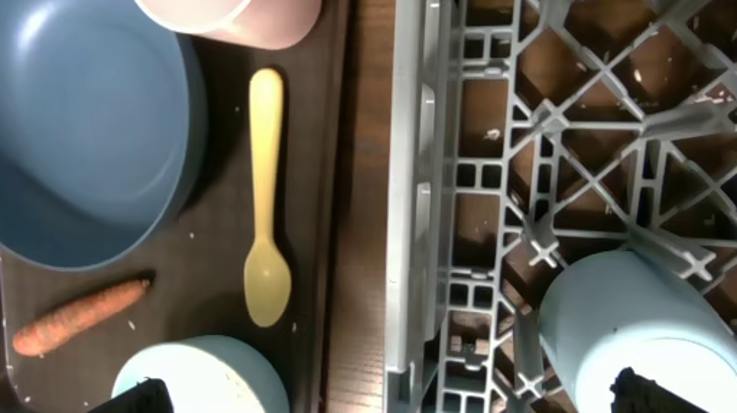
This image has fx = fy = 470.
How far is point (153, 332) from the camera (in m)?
0.343
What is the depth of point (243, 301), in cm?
31.8
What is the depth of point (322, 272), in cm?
29.7
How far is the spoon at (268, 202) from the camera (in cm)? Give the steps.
True span ≈ 16.1 cm
Opposite edges: (268, 70), (268, 325)
Apparent span = 325 - 70 = 255 px
Depth = focal length × true span / apparent span = 470 × 16.1 / 255 = 29.7 cm
